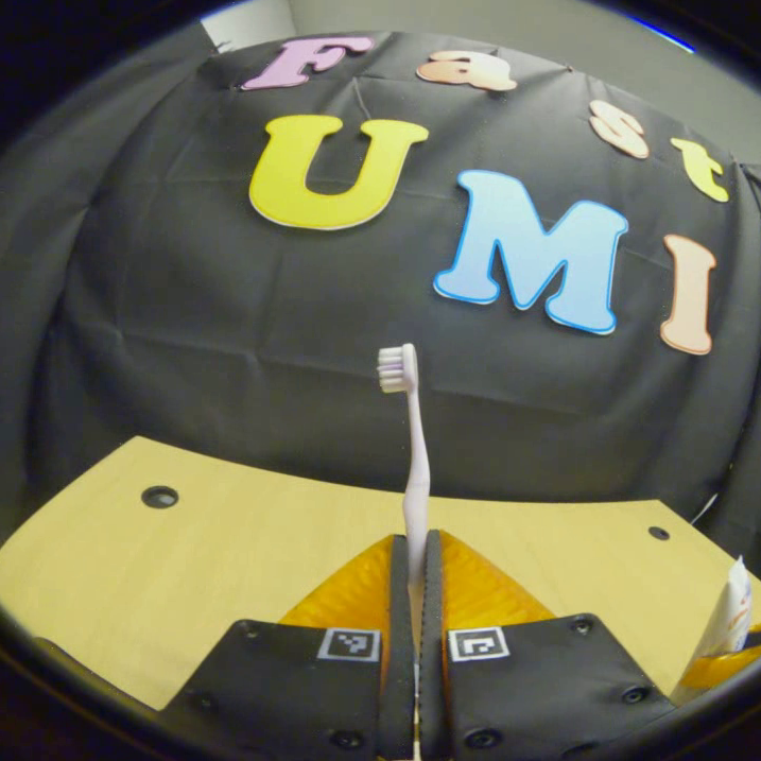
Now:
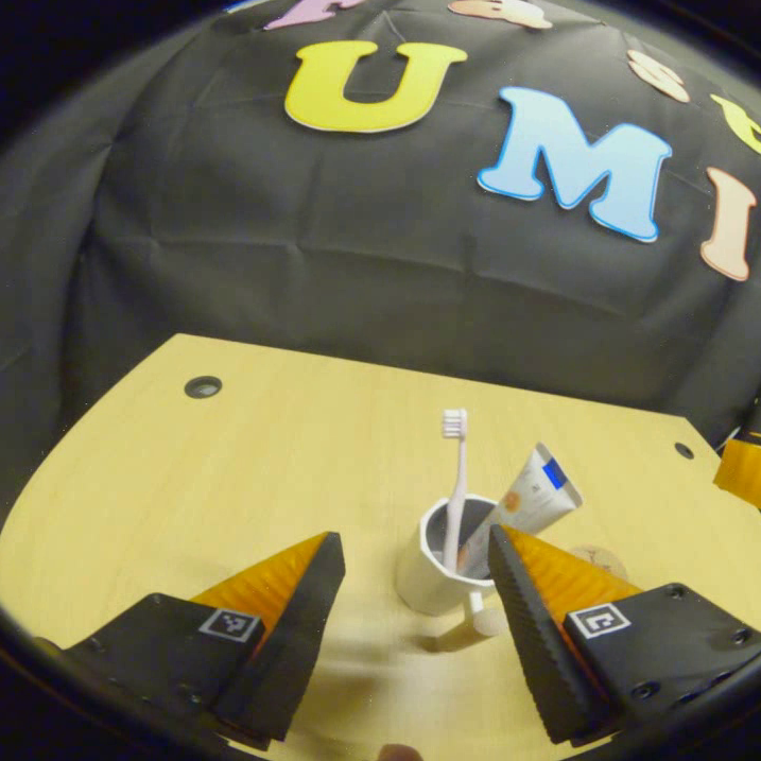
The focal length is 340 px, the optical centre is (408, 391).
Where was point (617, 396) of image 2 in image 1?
[584, 491]
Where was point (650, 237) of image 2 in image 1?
[607, 328]
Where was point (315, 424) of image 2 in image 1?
[270, 544]
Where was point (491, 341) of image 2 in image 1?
[451, 452]
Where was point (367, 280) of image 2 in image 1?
[323, 394]
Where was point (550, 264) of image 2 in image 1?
[507, 370]
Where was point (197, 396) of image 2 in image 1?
[154, 505]
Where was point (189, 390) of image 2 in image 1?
[146, 497]
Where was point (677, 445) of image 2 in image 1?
[651, 529]
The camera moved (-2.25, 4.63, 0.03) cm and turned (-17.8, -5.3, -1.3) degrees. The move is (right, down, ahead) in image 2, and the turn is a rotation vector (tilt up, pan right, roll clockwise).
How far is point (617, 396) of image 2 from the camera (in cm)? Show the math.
Same point in image 1: (584, 491)
Lens distortion: too large to triangulate
Depth ≈ 72.4 cm
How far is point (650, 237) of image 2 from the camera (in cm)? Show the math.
Same point in image 1: (607, 328)
Lens distortion: too large to triangulate
Depth ≈ 50.5 cm
